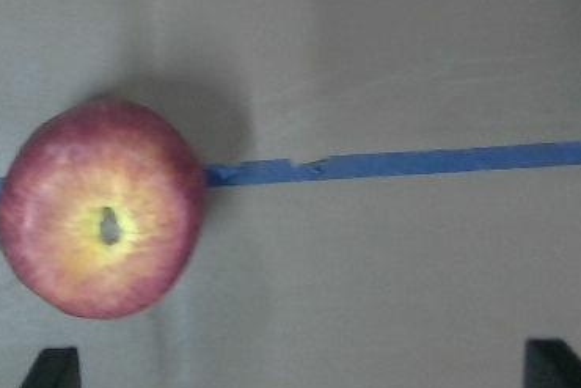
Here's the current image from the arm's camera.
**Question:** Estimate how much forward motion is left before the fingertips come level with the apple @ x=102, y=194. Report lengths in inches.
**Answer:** ~3.4 inches.

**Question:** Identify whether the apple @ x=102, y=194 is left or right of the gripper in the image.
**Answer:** Left.

